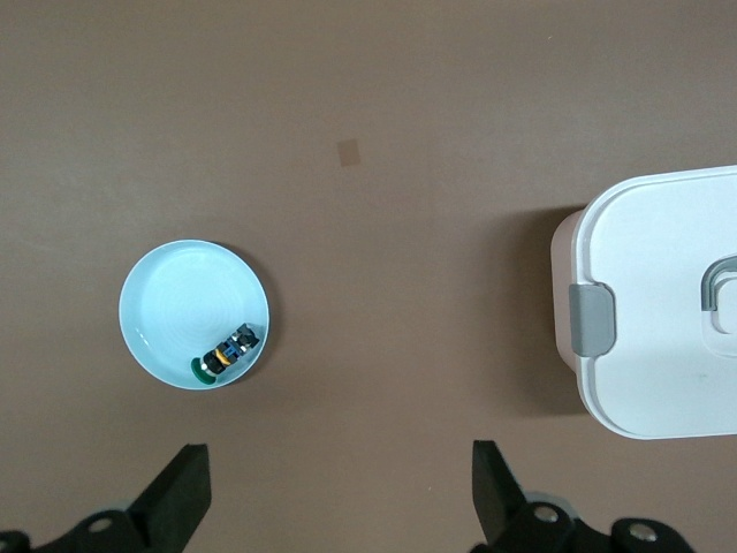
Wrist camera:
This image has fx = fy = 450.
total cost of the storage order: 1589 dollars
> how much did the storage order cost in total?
the storage order cost 1589 dollars in total.
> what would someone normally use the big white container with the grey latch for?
storing or carrying things
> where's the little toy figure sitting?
on the light blue plate
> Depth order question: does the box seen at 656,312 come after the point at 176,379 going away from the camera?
No
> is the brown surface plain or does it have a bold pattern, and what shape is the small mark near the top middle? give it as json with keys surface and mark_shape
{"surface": "plain", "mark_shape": "square"}
